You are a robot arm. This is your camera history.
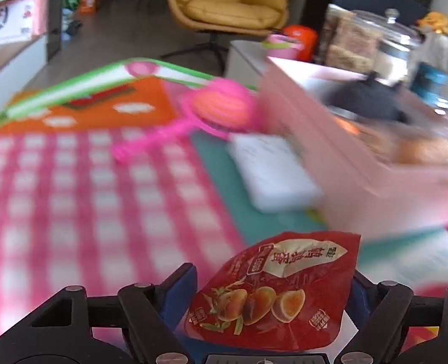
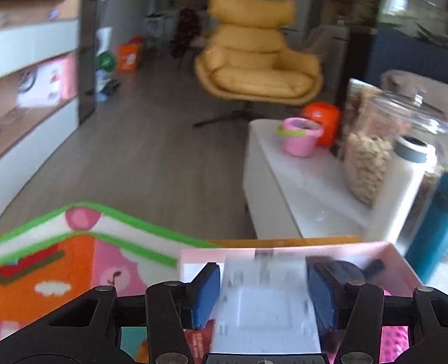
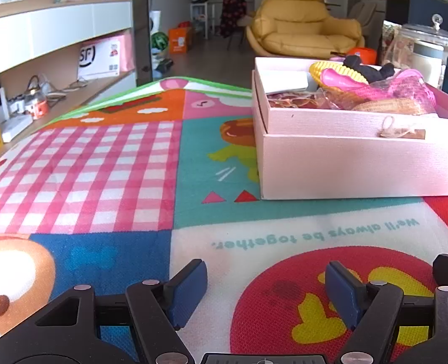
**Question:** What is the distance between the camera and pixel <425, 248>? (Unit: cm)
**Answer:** around 17.0 centimeters

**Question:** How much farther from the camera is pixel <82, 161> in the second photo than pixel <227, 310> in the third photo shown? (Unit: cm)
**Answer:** 145.4 centimeters

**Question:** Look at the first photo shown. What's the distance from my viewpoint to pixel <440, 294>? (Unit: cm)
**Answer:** around 17.7 centimeters

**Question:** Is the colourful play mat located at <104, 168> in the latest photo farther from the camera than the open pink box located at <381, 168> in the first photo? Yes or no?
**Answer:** yes

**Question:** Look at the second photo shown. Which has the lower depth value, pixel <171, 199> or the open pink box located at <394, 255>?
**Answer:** the open pink box located at <394, 255>

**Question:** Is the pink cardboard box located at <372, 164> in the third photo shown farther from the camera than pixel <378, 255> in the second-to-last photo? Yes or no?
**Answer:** no

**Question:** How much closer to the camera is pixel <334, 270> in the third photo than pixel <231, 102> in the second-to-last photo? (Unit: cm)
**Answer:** 257.7 centimeters

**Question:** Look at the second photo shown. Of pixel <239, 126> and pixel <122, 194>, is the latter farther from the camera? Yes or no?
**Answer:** no

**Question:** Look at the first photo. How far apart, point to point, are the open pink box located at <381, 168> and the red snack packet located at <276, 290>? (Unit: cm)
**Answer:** around 9.7 centimeters

